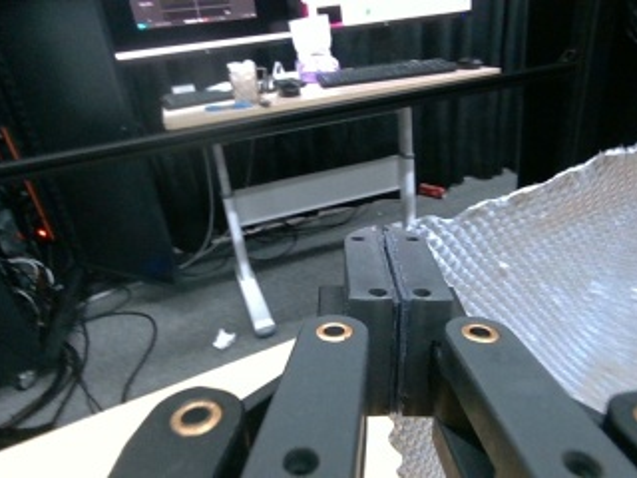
Question: Which is further into the scene, point (237,82) or point (363,154)?
Answer: point (363,154)

Question: Which is further into the scene, point (409,154) or point (614,52)?
Answer: point (409,154)

Question: Which is further into the scene, point (2,357) or point (596,259)?
Answer: point (2,357)

Question: Length of the straight line joining point (596,259) and point (237,82), in cm? Just the number.
Answer: 111

Question: Guess how far point (634,243) is from the lens. (Unit: cm) Just the number.
Answer: 15

